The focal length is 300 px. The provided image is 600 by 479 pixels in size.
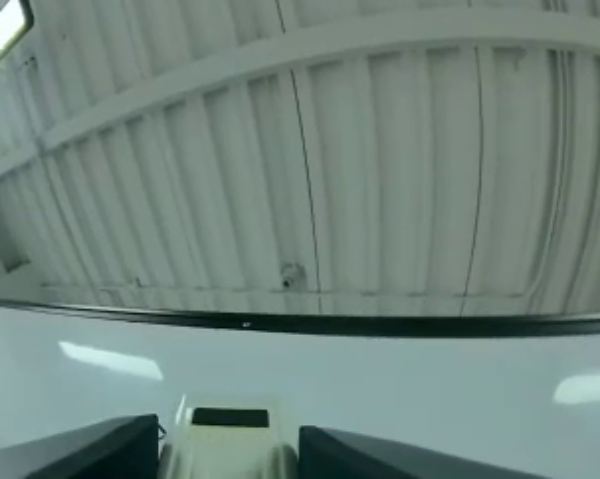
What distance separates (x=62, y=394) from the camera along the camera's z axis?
0.157m

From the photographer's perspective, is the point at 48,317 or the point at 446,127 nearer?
the point at 48,317

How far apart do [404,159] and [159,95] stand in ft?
3.573

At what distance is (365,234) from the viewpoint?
1386 mm

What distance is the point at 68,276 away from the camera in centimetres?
198.7

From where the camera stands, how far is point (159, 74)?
124.2 cm

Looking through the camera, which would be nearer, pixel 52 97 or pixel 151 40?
pixel 151 40

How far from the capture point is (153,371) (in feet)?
0.573

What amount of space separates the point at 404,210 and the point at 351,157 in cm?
32.2

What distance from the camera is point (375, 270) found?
1.442 metres

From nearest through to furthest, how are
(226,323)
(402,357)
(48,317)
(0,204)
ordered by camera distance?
1. (402,357)
2. (226,323)
3. (48,317)
4. (0,204)

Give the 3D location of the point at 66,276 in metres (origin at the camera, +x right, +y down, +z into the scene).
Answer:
(-1.930, 0.267, 1.993)

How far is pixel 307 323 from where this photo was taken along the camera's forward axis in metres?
0.206

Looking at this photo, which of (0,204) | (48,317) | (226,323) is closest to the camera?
(226,323)

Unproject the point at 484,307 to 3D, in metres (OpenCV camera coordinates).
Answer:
(0.917, 0.310, 1.393)

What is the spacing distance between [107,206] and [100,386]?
183.8cm

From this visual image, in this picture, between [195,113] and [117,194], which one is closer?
[195,113]

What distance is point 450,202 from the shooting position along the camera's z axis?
1.252 meters

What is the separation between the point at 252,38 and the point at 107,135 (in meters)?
0.957

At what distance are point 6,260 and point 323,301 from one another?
2843mm

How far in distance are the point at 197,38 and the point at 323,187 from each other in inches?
34.09

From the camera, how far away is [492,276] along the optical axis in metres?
1.323

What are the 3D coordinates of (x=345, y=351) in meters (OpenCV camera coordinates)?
(0.030, 0.069, 0.181)
